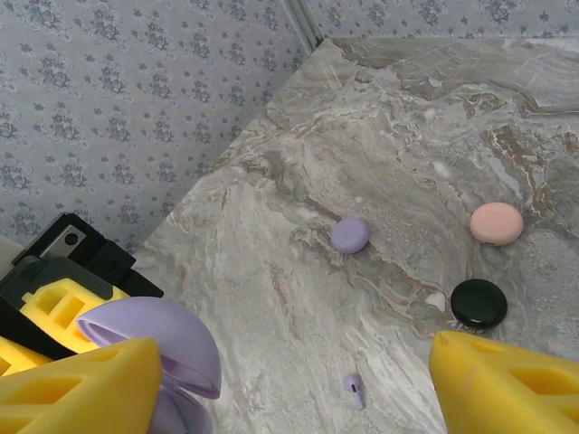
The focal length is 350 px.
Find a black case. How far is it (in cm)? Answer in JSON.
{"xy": [479, 303], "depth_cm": 33.3}
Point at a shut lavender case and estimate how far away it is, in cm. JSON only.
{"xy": [350, 235], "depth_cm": 44.8}
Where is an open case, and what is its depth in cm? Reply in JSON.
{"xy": [177, 331], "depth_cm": 9.7}
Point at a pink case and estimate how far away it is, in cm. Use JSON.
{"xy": [497, 223], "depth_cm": 36.7}
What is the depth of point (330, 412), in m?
0.36
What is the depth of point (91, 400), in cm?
6.5
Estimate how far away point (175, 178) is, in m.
0.76
